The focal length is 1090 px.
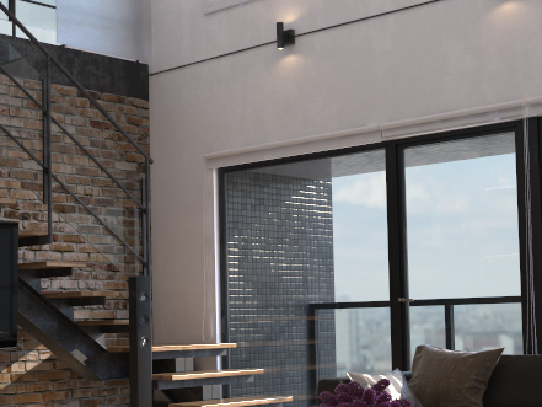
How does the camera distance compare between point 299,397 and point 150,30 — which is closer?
point 299,397

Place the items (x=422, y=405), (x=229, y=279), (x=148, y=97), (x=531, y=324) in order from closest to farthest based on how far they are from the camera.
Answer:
1. (x=422, y=405)
2. (x=531, y=324)
3. (x=229, y=279)
4. (x=148, y=97)

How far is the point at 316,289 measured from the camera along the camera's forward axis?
7.48 metres

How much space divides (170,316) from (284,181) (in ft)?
4.84

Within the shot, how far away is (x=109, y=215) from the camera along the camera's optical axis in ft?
23.0

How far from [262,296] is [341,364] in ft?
2.78

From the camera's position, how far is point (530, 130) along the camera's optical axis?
643 cm

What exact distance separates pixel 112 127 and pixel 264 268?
5.46 feet

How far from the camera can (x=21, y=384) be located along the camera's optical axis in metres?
7.52

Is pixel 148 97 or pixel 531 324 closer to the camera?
pixel 531 324

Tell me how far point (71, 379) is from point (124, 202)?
61.4 inches

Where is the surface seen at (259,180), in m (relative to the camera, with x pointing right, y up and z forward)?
(-0.08, 0.17, 7.90)

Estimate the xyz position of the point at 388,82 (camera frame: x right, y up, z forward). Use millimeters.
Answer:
(762, 777, 7105)

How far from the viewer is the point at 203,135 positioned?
27.0 feet

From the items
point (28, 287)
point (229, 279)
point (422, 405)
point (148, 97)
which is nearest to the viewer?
point (422, 405)

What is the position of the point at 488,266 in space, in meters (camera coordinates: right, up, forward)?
(1.32, -0.38, 6.62)

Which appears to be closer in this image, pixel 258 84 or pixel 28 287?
pixel 28 287

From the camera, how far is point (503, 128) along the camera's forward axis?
6593mm

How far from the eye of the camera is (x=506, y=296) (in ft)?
21.4

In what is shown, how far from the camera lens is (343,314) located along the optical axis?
24.0ft

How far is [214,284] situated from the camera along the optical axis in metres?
8.05

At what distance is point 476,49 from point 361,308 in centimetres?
182

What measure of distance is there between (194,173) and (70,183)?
1614 mm
